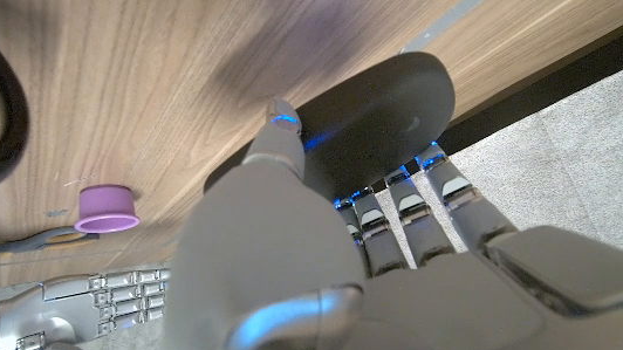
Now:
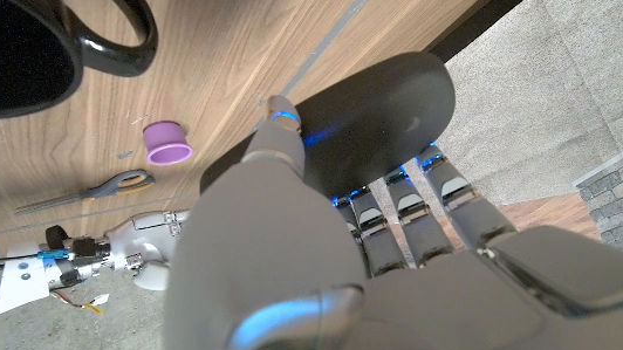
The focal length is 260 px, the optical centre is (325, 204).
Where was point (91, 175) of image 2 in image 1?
[10, 229]
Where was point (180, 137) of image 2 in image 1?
[127, 204]
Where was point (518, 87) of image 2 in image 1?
[515, 203]
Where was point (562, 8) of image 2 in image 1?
[563, 135]
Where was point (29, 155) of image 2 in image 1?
out of view
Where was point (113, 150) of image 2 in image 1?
[38, 208]
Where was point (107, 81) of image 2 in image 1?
hidden
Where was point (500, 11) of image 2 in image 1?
[498, 122]
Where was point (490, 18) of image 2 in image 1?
[486, 126]
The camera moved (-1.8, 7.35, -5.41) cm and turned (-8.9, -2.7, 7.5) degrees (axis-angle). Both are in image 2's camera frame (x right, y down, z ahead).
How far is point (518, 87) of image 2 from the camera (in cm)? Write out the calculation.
Same point in image 1: (515, 203)
Lens distortion: small, but non-square pixels can throw off triangulation
Depth ≈ 40.3 cm
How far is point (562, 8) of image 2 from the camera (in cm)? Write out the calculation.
Same point in image 1: (563, 135)
Lens distortion: small, but non-square pixels can throw off triangulation
Depth ≈ 35.1 cm
